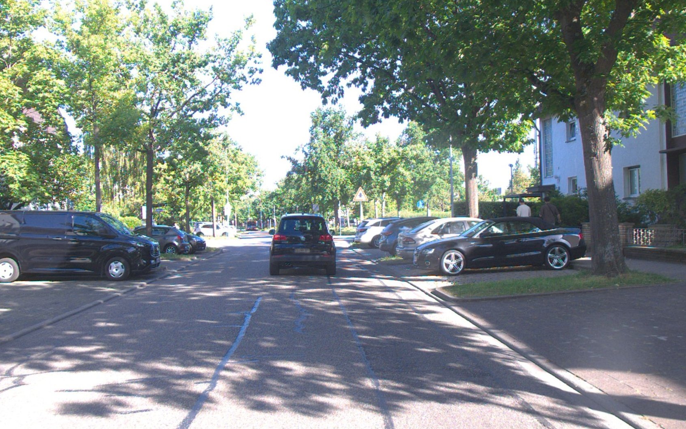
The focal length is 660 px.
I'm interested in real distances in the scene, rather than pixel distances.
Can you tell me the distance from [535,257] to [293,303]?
26.5 feet

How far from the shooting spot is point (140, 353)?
790 cm

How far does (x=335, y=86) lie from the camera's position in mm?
24552

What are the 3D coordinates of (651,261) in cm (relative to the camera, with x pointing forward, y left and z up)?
(1655, -768, -112)

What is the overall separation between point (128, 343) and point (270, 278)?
8545 millimetres

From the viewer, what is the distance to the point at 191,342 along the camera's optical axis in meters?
8.43

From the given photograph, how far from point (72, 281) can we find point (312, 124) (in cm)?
4718

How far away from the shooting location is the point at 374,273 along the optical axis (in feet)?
61.3

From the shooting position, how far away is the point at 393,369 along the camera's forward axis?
6885 mm

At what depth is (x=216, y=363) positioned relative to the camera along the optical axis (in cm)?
727

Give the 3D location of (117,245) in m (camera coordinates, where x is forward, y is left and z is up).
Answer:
(18.66, 6.43, -0.85)

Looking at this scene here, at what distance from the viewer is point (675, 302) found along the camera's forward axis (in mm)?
10396

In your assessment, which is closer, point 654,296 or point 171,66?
point 654,296

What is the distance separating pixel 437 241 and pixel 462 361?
10504 mm

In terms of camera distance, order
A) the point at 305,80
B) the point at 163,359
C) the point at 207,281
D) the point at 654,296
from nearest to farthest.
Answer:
1. the point at 163,359
2. the point at 654,296
3. the point at 207,281
4. the point at 305,80

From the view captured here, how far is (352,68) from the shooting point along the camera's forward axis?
77.9ft

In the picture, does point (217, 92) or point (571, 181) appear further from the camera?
point (571, 181)

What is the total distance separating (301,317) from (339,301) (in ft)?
6.92

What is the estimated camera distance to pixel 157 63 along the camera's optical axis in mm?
25348

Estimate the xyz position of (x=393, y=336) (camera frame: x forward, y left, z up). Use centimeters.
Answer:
(880, -67, -154)

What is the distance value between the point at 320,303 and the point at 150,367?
5345 mm

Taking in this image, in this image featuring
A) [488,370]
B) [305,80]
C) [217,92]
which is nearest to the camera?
[488,370]

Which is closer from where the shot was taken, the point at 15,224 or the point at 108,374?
the point at 108,374
